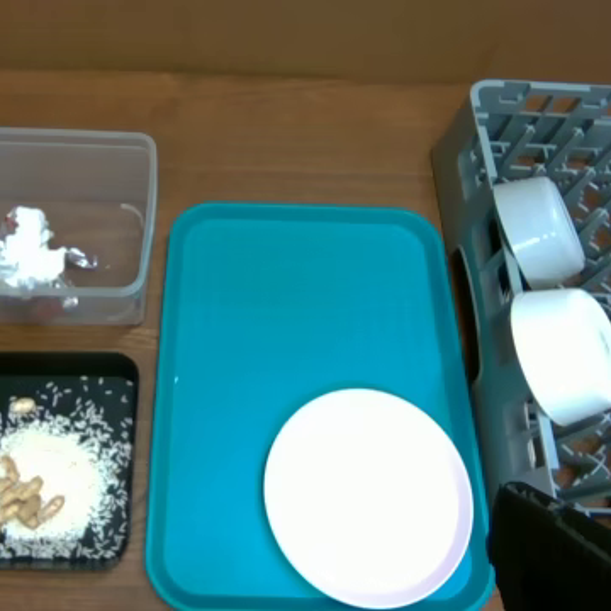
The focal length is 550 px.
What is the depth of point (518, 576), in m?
0.087
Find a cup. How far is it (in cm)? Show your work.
Position in the image: (569, 350)
Edges: (545, 291), (593, 415)
Size in the image = sqrt((593 - 545)^2 + (415 - 291)^2) = 133 px
True size ≈ 10.3 cm
Depth = focal length * true size / size in the image = 550 * 10.3 / 133 = 42.6 cm
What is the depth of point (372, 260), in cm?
61.5
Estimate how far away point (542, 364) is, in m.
0.427
